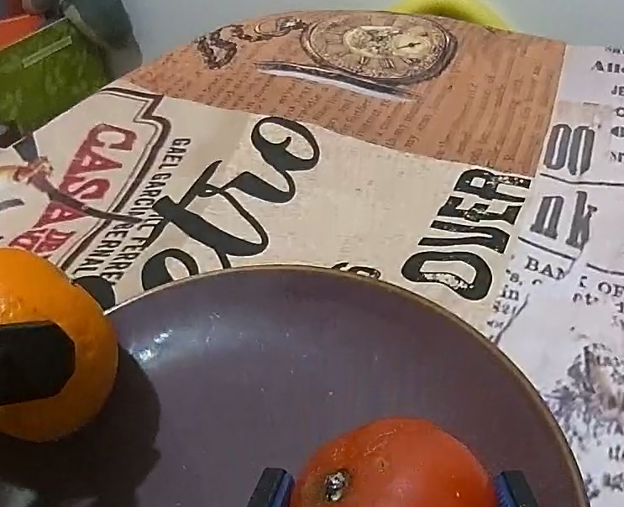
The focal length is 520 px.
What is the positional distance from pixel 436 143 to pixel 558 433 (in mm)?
231

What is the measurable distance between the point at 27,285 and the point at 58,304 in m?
0.011

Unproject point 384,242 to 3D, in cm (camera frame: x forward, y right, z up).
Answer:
(24.5, 3.4, 0.6)

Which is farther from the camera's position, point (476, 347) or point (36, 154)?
point (36, 154)

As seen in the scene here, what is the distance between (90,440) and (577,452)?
0.528 ft

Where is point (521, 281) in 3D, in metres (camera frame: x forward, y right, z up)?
(0.216, 0.091, -0.010)

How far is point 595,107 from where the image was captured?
32.4 cm

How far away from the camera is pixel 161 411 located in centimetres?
16.1

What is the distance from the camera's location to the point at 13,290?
124 millimetres

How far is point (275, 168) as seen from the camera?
1.013 feet

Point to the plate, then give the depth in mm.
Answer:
(270,358), 167 mm

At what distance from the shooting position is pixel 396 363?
0.153 m

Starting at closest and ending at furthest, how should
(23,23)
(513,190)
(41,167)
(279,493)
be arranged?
(279,493)
(513,190)
(41,167)
(23,23)

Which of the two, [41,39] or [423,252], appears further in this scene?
[41,39]

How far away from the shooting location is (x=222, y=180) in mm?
306

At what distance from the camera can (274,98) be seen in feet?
1.195

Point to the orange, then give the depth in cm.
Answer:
(93, 357), 13.3 cm

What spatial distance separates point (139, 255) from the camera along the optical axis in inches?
9.74

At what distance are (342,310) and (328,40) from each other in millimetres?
317
